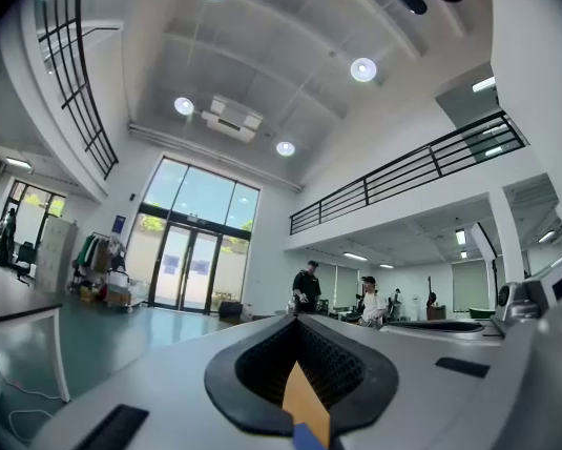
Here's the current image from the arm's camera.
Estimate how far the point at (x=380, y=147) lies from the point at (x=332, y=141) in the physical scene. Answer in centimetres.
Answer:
Somewhere around 189.4 centimetres.
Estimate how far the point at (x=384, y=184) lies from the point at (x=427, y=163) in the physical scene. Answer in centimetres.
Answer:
Somewhere around 90.2 centimetres.
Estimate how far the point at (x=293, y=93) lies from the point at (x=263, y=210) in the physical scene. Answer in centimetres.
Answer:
Somewhere around 365.9 centimetres.
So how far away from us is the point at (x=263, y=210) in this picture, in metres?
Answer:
5.334 metres from the camera.
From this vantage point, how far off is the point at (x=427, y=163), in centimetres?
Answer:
Its depth is about 201.5 centimetres.
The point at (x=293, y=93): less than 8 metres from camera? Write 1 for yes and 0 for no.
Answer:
1
